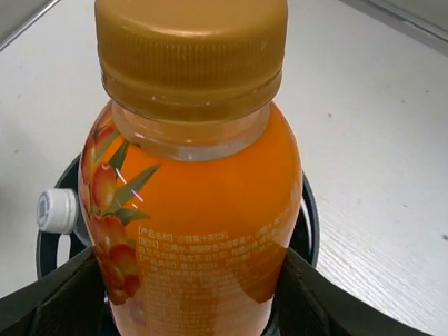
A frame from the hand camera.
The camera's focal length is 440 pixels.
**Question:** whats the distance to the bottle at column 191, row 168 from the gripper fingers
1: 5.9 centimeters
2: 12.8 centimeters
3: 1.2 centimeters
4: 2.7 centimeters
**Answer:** 1

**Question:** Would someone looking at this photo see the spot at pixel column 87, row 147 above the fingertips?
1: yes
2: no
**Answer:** 1

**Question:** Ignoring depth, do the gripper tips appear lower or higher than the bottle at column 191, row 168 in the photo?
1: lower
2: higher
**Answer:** 1

